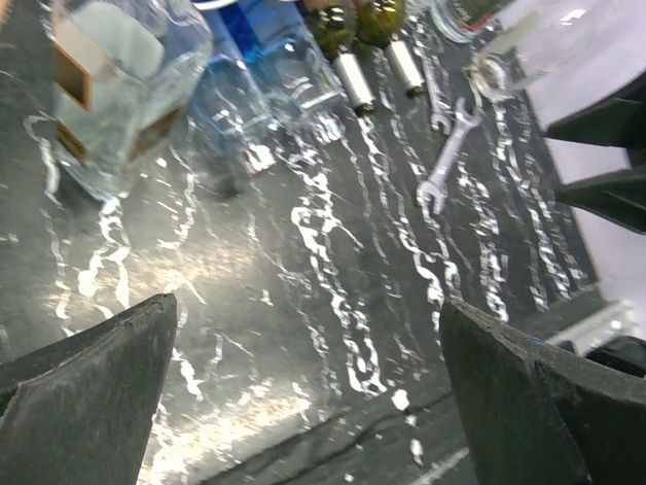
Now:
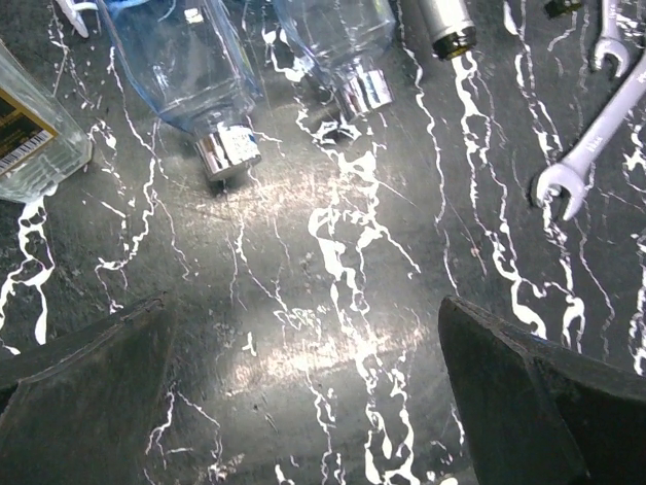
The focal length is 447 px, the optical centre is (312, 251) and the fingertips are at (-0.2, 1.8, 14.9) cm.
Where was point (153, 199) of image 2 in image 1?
[194, 200]
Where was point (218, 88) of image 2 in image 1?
[257, 121]
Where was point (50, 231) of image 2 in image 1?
[125, 222]
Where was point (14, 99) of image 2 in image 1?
[179, 113]
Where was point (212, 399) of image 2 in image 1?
[247, 337]
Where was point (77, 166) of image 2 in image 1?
[144, 176]
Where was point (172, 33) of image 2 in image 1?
[230, 89]
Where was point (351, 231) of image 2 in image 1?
[318, 221]
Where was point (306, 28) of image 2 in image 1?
[295, 93]
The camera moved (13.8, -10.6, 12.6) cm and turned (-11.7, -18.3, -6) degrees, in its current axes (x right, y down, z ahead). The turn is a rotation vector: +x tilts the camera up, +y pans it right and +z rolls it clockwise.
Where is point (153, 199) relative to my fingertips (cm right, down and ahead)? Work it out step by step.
Same point in image 1: (194, 200)
Lens distortion: small
With the camera's turn undone = (194, 200) rotated by (11.7, 18.3, 6) degrees = (349, 102)
Parallax in x = 349 - 153 = 196 px
Pixels from centre = 349 - 312 = 37 px
Depth = (focal length * move right - pixels from centre * move ahead) / parallax = (447 * 13.8 - 37 * 12.6) / 196 = (6168.6 - 466.2) / 196 = 5702.4 / 196 = 29.1 cm
Right of the camera = (x - centre x) * depth / focal length = (153 - 312) * 29.1 / 447 = -10.4 cm
Down from the camera = (y - centre y) * depth / focal length = (199 - 251) * 29.1 / 447 = -3.4 cm
From the fingertips = (right, down, depth) - fingertips = (-10.4, -3.4, 29.1) - (-0.2, 1.8, 14.9) = (-10.2, -5.2, 14.2) cm
Between the fingers? no
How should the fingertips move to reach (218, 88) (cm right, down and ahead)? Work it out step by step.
Same point in image 1: (257, 121)
Lens distortion: small
With the camera's turn undone = (257, 121) rotated by (11.7, 18.3, 6) degrees = (424, 12)
Parallax in x = 424 - 218 = 206 px
Pixels from centre = 424 - 312 = 112 px
Depth = (focal length * move right - pixels from centre * move ahead) / parallax = (447 * 13.8 - 112 * 12.6) / 206 = (6168.6 - 1411.2) / 206 = 4757.4 / 206 = 23.1 cm
Right of the camera = (x - centre x) * depth / focal length = (218 - 312) * 23.1 / 447 = -4.9 cm
Down from the camera = (y - centre y) * depth / focal length = (88 - 251) * 23.1 / 447 = -8.4 cm
From the fingertips = (right, down, depth) - fingertips = (-4.9, -8.4, 23.1) - (-0.2, 1.8, 14.9) = (-4.7, -10.2, 8.2) cm
Between the fingers? no
